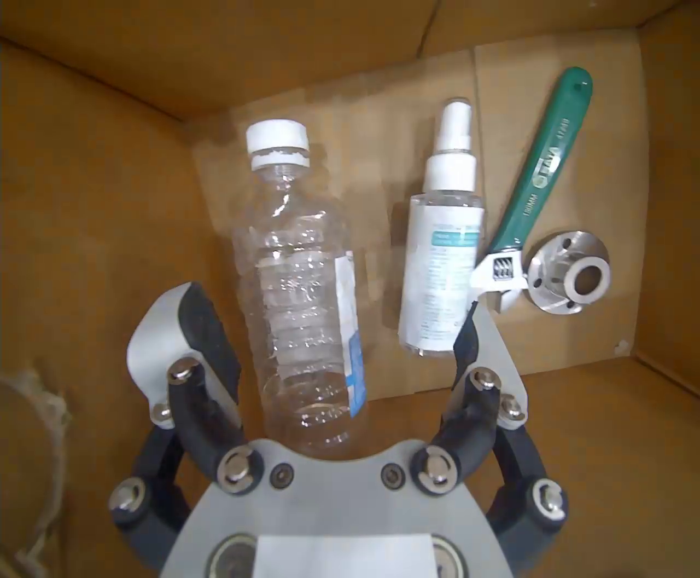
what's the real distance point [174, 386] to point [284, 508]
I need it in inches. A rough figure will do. 2 in
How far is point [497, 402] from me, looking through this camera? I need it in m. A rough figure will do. 0.08 m
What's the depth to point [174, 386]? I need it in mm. 73 mm
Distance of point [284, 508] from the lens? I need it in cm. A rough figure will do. 5 cm
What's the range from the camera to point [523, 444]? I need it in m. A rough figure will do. 0.07 m
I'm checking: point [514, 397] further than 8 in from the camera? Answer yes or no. no
